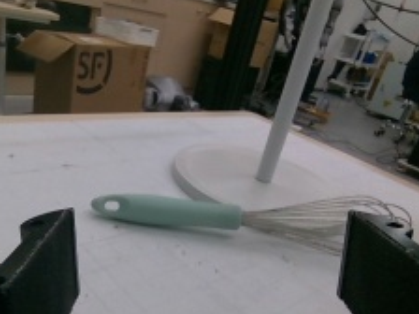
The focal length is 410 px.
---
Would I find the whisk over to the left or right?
Right.
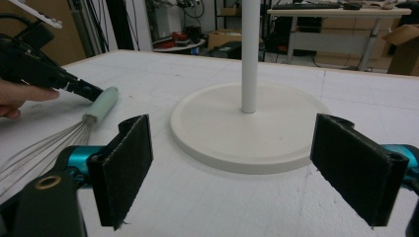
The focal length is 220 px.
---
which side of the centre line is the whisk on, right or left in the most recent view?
Left.
